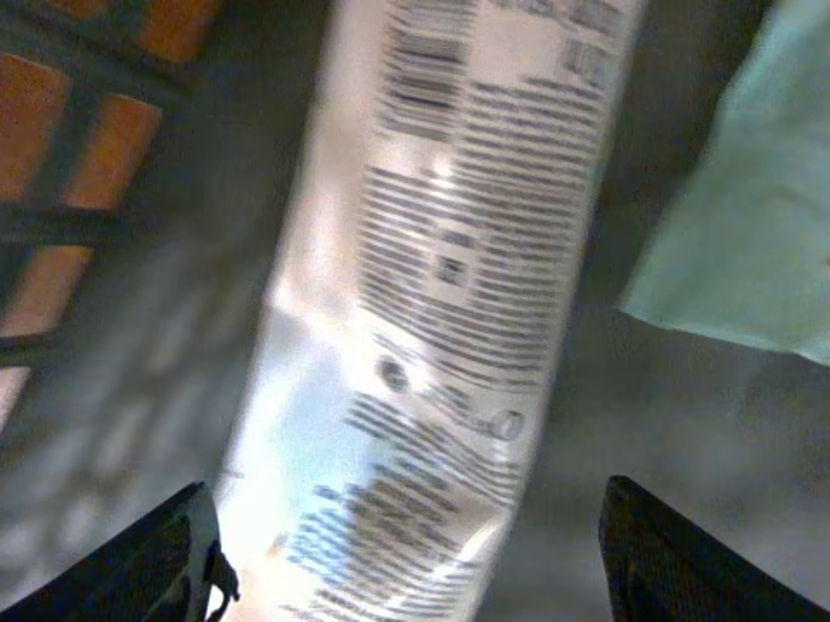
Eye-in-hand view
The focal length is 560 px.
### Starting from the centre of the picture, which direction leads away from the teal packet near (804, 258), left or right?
left

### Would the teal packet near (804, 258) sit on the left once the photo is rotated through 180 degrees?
yes

